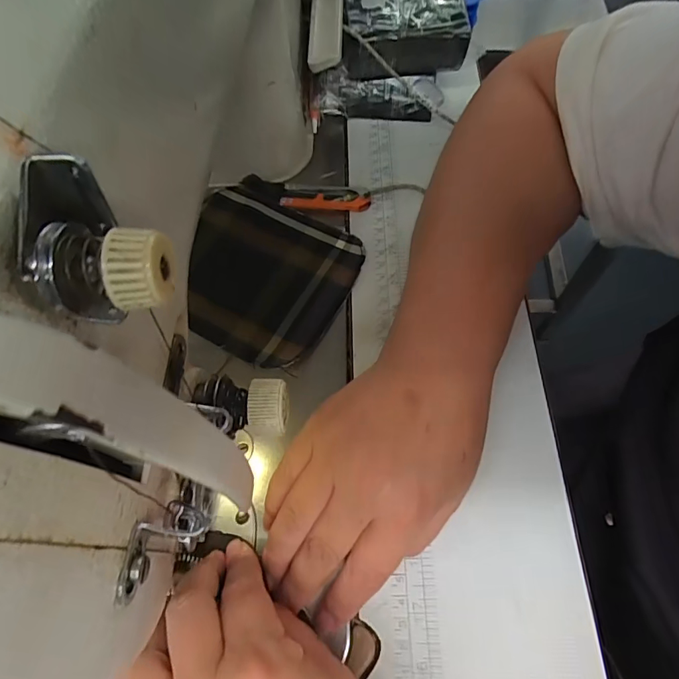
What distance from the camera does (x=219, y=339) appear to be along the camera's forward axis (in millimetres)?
311

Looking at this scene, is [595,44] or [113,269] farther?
[595,44]

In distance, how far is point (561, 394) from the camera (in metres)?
0.432

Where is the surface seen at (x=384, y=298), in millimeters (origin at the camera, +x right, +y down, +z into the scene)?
(31, -28, 319)

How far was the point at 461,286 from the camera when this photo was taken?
10.26 inches

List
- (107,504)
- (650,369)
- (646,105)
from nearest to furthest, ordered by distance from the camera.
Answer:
(107,504) → (646,105) → (650,369)

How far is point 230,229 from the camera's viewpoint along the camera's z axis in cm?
34.7

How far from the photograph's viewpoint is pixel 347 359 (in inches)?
12.00

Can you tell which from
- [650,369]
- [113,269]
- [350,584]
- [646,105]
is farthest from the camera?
[650,369]

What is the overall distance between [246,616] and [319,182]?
291mm

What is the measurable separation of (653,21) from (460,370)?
21.8 cm

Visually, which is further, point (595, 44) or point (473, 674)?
point (595, 44)

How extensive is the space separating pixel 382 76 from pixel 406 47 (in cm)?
2.7

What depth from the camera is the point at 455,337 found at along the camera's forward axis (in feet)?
0.820

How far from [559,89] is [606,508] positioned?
31.5 cm

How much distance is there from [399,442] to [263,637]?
9.6cm

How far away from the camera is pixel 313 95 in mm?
366

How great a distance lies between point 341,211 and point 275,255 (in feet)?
0.198

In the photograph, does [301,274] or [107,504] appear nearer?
[107,504]

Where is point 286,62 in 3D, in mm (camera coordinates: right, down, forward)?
(-35, -184, 308)

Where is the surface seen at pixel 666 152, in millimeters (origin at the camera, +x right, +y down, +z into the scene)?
(167, -96, 238)

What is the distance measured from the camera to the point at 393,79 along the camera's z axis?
358 millimetres

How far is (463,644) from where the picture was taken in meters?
0.232
